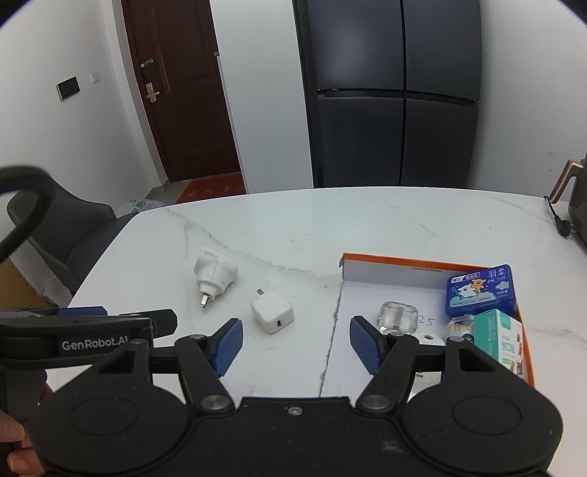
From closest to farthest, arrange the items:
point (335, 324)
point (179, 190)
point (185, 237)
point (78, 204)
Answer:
point (335, 324) < point (185, 237) < point (78, 204) < point (179, 190)

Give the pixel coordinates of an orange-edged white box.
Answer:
[389,273]

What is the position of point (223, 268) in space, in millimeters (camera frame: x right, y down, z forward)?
(-96, 14, 361)

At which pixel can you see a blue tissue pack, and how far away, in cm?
[480, 290], 26.3 cm

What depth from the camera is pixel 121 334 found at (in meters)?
0.117

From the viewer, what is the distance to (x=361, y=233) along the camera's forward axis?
0.443m

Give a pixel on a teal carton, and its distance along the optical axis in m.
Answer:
(501, 339), 0.195 m

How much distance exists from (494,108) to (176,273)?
142.6cm

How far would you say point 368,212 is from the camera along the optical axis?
48.4 centimetres

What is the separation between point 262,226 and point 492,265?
402 mm

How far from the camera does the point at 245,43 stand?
87.1cm

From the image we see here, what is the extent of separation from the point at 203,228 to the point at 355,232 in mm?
283

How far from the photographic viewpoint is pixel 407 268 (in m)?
0.328

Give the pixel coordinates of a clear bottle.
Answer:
(399, 316)

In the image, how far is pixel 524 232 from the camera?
39.9 centimetres

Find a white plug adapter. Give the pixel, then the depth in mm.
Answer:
(215, 273), 352 mm

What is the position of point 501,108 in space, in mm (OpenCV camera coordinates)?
(933, -674, 838)

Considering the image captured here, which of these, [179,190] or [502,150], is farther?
[179,190]

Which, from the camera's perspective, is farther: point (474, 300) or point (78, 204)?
point (78, 204)

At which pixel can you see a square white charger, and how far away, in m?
[272, 311], 0.316 m

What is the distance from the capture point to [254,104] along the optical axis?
1.071 m

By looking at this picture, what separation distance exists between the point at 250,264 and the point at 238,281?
0.128 ft

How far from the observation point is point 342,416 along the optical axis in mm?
52
